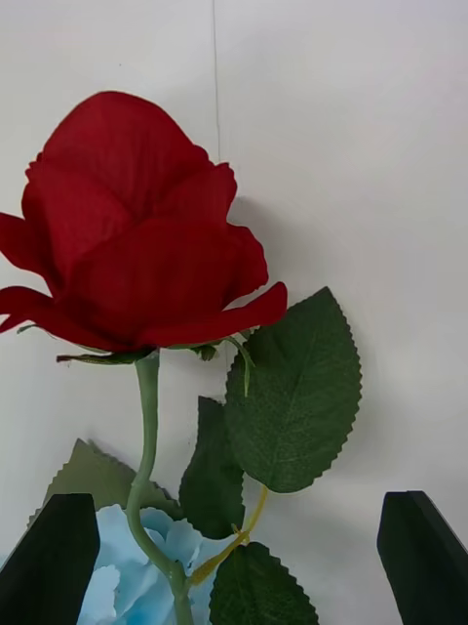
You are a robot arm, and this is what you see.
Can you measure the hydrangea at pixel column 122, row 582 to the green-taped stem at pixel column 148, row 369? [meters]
0.089 meters
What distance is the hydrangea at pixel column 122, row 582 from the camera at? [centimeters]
14.5 centimeters
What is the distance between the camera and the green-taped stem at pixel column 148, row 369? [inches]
4.9 inches
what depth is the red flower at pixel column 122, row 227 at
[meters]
0.093 meters
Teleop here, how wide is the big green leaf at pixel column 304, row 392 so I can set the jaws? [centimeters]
5.0 centimeters
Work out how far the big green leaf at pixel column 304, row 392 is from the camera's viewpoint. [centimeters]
12.5 centimeters
